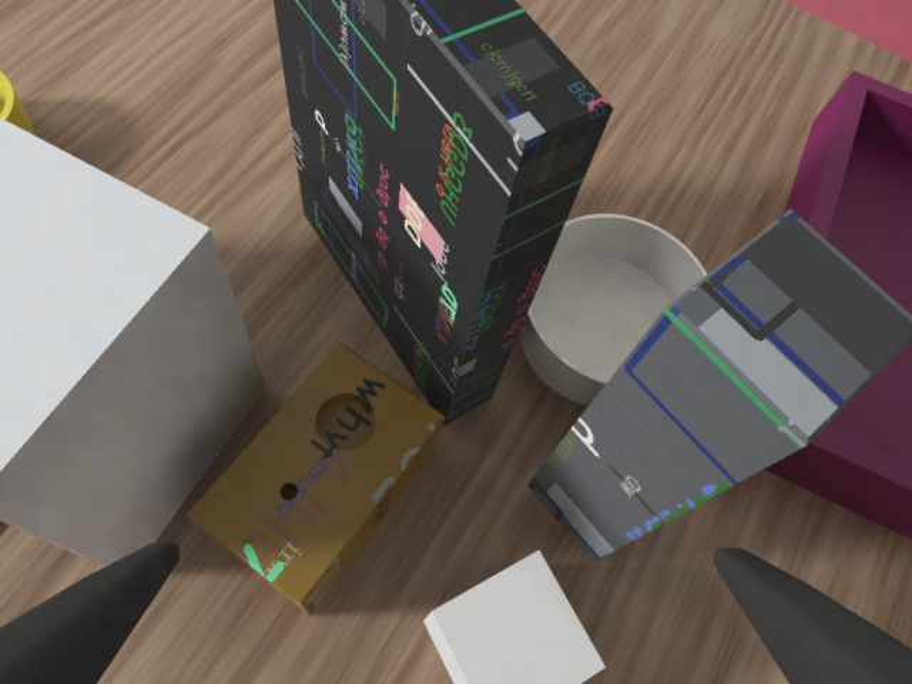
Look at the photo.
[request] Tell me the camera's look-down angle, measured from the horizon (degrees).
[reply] 64
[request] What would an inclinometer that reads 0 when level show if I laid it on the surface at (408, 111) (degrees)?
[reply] 90
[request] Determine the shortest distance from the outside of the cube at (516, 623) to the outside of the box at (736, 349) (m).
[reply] 0.020
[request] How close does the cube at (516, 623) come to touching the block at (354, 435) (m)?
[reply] 0.028
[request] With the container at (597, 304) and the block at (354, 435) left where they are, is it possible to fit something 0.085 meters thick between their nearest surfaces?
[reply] No
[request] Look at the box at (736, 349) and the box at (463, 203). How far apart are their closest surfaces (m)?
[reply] 0.030
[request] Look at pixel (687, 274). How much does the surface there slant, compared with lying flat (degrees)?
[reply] 86
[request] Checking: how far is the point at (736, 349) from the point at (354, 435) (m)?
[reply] 0.118
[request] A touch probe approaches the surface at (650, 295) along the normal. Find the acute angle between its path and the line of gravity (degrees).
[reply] 0
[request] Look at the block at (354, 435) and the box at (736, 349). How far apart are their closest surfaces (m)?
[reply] 0.032
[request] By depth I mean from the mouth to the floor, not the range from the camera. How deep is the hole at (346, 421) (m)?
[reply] 0.006
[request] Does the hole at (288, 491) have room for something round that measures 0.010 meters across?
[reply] No
